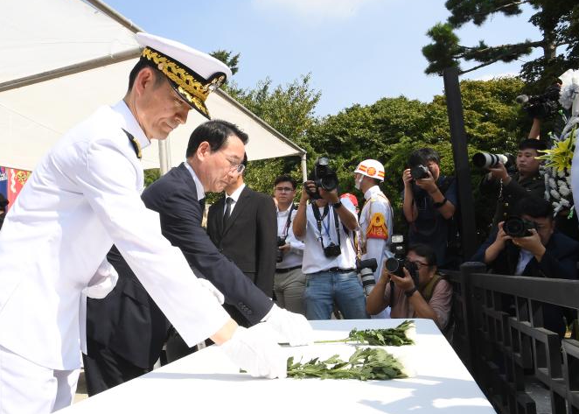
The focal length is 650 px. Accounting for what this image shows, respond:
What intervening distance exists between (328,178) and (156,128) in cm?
271

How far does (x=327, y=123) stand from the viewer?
22.2m

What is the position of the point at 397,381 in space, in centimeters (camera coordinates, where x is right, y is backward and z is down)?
(26, -155, 42)

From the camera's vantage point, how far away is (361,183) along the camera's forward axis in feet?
16.5

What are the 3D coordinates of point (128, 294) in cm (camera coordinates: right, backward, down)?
(-54, -215, 29)

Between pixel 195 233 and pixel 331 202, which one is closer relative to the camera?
pixel 195 233

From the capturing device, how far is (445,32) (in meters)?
15.7

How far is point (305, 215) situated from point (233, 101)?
130 cm

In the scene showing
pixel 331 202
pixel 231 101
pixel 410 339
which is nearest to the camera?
pixel 410 339

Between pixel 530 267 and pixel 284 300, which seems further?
pixel 284 300

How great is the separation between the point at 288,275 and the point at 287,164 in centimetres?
1619

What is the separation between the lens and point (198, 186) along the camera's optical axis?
260 centimetres

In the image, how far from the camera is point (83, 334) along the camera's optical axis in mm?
1737

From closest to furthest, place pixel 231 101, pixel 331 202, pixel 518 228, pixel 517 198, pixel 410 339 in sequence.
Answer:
pixel 410 339, pixel 518 228, pixel 517 198, pixel 331 202, pixel 231 101

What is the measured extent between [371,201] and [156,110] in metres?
3.29

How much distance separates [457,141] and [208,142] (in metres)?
1.67

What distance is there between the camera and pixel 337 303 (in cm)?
451

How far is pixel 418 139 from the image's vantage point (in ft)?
66.1

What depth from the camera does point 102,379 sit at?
2.13m

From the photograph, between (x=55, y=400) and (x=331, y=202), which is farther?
(x=331, y=202)

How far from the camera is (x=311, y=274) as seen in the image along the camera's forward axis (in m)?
4.55

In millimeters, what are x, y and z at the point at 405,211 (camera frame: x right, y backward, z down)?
(755, -4213, 28)

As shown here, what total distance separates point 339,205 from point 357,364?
280cm
